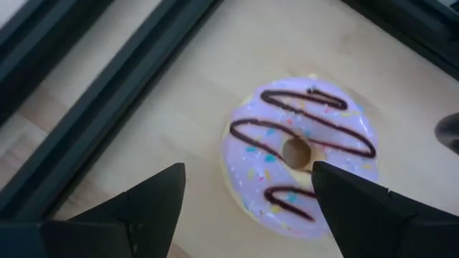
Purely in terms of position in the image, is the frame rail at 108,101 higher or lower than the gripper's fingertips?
higher
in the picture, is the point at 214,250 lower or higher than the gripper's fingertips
lower
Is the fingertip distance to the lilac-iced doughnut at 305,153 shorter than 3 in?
yes
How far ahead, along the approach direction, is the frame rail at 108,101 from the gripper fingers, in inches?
0.9 in
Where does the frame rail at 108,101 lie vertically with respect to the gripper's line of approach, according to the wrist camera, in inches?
up by 1.1 in
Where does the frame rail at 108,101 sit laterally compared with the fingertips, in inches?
left by 2.9 in
